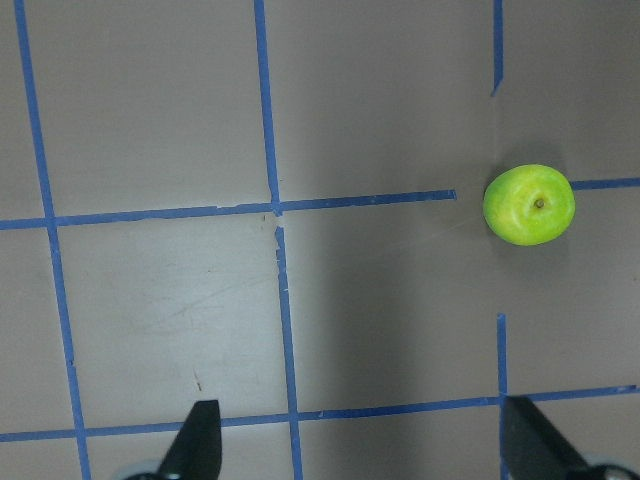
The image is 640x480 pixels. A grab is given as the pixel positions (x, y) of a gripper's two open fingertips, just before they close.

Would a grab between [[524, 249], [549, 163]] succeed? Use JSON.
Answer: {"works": true}

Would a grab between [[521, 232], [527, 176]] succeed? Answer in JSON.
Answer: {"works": false, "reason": "too_narrow"}

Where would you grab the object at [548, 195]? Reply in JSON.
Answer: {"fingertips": [[517, 248], [531, 159]]}

